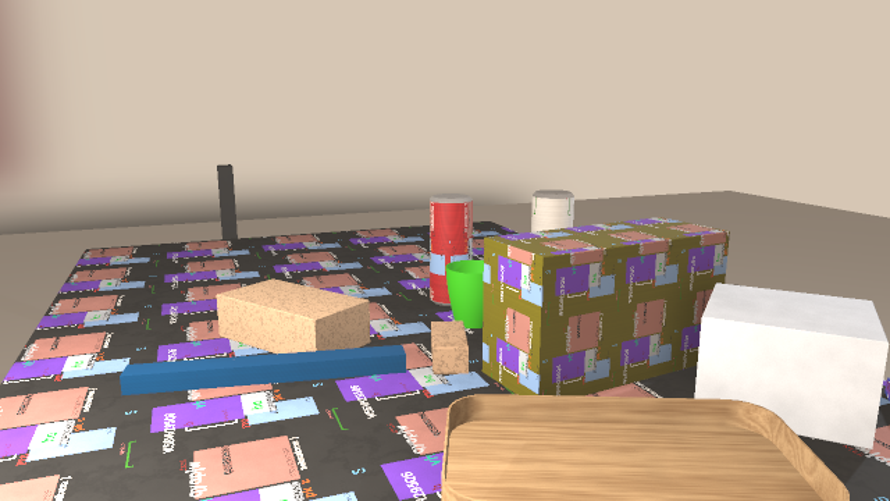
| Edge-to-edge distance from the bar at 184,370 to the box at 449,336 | 25 millimetres |
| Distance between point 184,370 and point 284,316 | 107 millimetres |
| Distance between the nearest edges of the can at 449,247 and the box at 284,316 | 145 millimetres |
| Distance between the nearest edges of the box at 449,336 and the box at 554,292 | 13 millimetres |
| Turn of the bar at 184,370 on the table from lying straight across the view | 12 degrees |
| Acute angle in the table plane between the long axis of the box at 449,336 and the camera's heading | 2 degrees |
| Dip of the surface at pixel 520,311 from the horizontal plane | 90 degrees |
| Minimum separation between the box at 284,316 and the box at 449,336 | 64 millimetres |
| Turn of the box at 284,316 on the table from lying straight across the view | 35 degrees |
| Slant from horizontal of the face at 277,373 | 90 degrees |
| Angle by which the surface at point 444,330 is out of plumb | 90 degrees |
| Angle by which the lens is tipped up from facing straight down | 77 degrees |
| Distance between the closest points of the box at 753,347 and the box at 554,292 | 6 millimetres |
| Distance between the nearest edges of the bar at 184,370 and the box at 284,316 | 4 millimetres |
